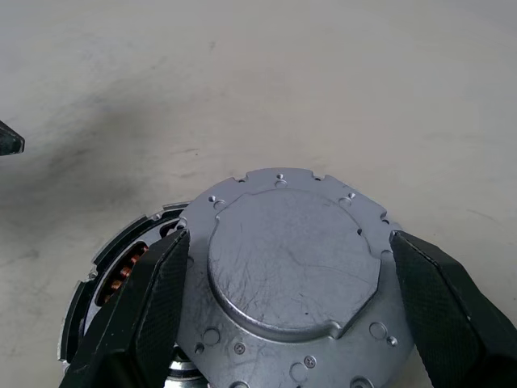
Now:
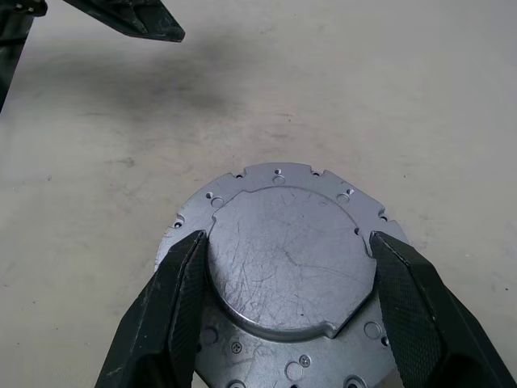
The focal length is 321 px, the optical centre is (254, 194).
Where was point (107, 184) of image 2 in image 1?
[11, 289]
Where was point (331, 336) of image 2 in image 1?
moved
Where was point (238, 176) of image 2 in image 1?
moved
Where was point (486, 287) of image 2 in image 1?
hidden
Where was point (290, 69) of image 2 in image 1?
[188, 97]
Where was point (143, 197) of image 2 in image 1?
[54, 291]
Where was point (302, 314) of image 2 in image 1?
moved
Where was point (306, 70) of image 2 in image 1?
[205, 94]
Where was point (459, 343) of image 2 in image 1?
on the gripper
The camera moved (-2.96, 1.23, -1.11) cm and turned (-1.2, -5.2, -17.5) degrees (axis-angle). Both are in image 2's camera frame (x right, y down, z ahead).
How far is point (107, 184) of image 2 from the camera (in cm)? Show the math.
Match in image 1: (11, 289)
Lens distortion: small
Without the rotation = (11, 289) rotated by (1.2, 5.2, 17.5) degrees = (40, 208)
Shift in x = 40 − 107 = -67 px
Pixels from centre = 40 − 254 = -214 px
Depth = (focal length × move right − pixels from centre × move ahead) / shift = (321 × (-2.96) − (-214) × (-1.11)) / (-67) = (-950.16 − 237.54) / (-67) = -1187.7 / (-67) = 17.7 cm
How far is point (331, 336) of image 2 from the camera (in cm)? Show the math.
Match in image 1: it moved, so can't triangulate
Estimated depth ≈ 8.5 cm
